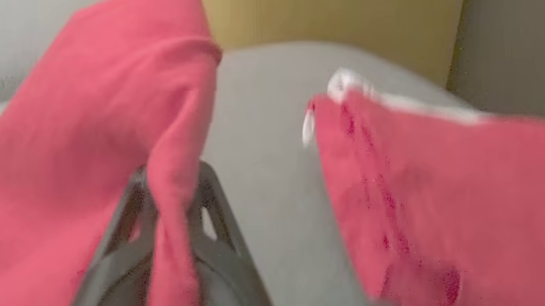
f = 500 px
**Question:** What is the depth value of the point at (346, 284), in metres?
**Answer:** 0.252 metres

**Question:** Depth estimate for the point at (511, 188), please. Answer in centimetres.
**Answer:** 24.6 centimetres

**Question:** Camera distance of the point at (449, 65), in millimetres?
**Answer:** 731 millimetres

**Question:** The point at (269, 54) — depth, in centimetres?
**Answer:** 48.3 centimetres

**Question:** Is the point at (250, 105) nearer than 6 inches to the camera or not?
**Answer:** no

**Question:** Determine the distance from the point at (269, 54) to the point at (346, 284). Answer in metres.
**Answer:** 0.282 metres

